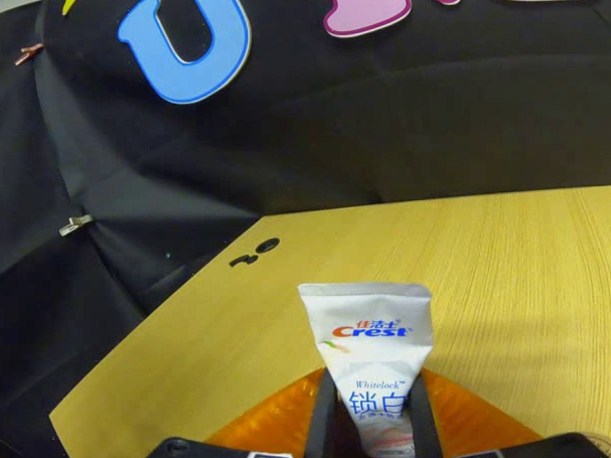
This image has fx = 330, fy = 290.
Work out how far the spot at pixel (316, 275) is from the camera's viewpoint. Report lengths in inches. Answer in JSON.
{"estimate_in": 18.5}
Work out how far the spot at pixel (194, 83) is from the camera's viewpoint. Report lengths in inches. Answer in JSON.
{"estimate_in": 20.1}
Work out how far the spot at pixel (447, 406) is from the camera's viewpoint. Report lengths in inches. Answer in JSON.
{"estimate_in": 3.8}
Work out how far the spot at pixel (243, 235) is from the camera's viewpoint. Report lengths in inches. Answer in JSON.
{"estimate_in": 30.5}
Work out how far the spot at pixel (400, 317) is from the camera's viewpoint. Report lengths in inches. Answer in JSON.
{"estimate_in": 4.9}
